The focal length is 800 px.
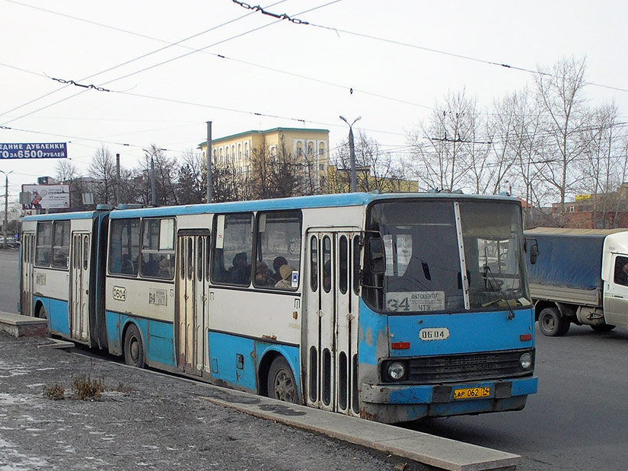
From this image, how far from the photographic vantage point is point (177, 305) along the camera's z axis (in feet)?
39.6

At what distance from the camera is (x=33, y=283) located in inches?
711

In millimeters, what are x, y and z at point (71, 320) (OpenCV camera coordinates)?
(-4914, 1725, 16121)

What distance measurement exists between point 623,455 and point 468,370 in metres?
1.71

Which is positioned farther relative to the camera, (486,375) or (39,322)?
(39,322)

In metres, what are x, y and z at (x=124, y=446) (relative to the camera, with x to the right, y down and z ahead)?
(-1.55, 1.72, 6.49)

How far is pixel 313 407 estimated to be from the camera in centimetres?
874

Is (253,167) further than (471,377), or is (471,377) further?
(253,167)

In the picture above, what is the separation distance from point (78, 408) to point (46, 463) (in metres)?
2.14

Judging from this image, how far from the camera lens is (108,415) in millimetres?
7635

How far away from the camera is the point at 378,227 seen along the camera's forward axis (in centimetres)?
821

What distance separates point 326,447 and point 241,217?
4.52 m

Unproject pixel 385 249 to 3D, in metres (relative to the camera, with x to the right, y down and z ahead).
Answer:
(0.73, 0.14, 8.15)

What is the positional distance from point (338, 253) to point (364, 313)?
834 millimetres

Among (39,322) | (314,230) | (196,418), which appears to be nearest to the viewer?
(196,418)

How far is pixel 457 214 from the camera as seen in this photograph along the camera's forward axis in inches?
336

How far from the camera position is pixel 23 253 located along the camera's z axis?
1866 cm

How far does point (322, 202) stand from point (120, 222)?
6.42 meters

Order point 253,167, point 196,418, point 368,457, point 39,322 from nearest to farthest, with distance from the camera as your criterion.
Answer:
1. point 368,457
2. point 196,418
3. point 39,322
4. point 253,167

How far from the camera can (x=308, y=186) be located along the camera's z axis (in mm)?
50881

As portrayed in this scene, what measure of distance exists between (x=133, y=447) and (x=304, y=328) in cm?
299

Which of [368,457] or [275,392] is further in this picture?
[275,392]

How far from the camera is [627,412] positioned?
10.1 meters
